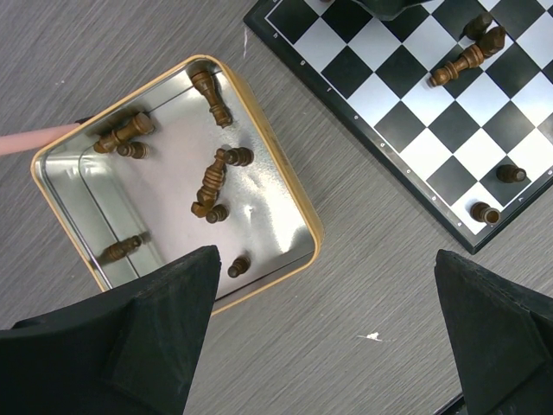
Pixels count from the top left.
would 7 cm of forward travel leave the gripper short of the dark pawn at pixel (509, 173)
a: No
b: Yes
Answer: b: Yes
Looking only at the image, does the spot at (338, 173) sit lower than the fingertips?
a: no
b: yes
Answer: a: no
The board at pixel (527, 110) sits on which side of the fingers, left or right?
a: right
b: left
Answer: a: right
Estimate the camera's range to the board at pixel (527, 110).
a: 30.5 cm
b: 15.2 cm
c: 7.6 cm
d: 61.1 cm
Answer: a: 30.5 cm
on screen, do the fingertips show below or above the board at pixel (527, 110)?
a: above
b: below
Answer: b: below
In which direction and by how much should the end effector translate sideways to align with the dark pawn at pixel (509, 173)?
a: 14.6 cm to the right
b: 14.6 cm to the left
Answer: a: 14.6 cm to the right
